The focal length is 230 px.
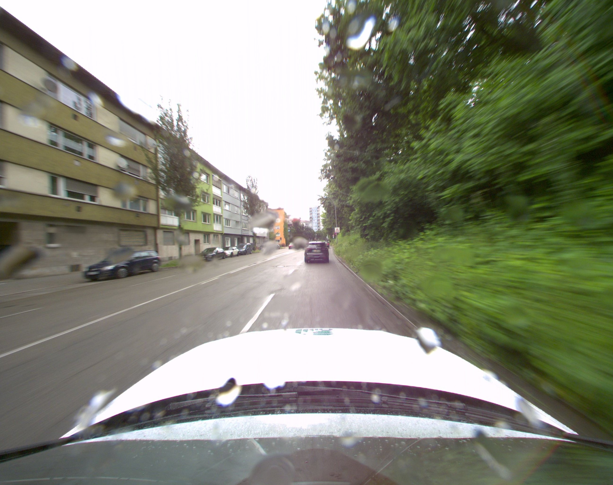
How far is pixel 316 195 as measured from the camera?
3837 centimetres

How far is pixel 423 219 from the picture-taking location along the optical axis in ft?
33.4

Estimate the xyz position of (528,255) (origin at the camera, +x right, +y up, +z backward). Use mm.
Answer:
(3548, -224, -3734)

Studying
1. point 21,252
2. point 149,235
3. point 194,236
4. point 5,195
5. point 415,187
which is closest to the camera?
point 415,187

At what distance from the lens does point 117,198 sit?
1779cm

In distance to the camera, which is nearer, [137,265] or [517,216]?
[517,216]

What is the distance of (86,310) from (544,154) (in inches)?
408

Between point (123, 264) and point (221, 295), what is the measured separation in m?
10.2

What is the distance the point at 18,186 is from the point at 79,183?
3.24 m

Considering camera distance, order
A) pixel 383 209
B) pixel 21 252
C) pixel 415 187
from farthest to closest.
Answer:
pixel 21 252 > pixel 383 209 > pixel 415 187

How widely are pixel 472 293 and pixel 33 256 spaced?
64.9ft

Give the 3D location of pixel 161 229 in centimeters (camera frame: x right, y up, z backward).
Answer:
(-1509, 119, -2316)

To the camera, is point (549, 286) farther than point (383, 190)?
No

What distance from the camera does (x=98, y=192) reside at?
1627 cm

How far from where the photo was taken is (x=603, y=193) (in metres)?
4.00

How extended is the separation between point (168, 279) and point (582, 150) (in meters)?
13.5

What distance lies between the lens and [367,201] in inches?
434

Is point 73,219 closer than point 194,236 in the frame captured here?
Yes

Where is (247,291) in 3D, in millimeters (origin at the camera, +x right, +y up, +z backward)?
(-1946, -1532, -7081)

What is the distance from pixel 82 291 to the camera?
837 cm

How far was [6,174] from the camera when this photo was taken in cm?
1143

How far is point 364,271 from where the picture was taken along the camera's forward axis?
9.94 metres

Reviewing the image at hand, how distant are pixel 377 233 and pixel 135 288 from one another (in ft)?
46.6
